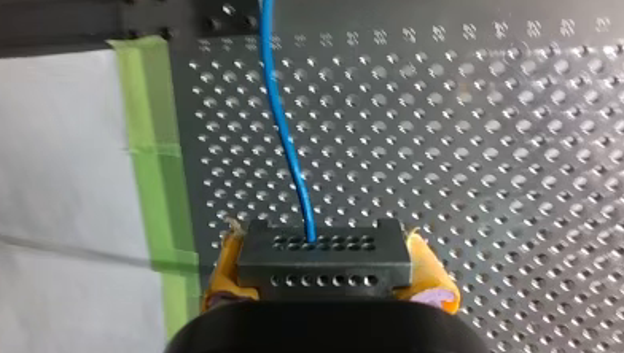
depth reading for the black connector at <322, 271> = 112 mm.
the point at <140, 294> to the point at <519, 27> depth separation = 169 mm.
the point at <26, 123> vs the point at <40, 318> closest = The point at <26, 123>.
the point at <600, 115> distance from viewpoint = 316 mm.
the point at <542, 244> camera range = 352 mm.
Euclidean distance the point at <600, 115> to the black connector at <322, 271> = 284 mm.
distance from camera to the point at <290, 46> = 363 mm.
